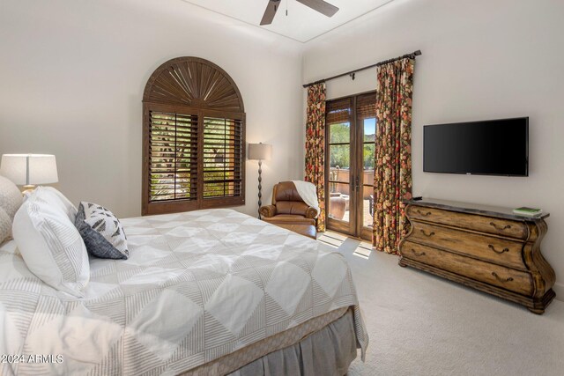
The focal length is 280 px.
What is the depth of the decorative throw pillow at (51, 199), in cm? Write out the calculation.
Edge pixels: (25, 191), (76, 214)
Actual span ≈ 35.4 cm
Span in the image = √((76 − 25)² + (214 − 191)²) = 56 px
Depth = focal length × actual span / span in the image = 280 × 35.4 / 56 = 177.0 cm
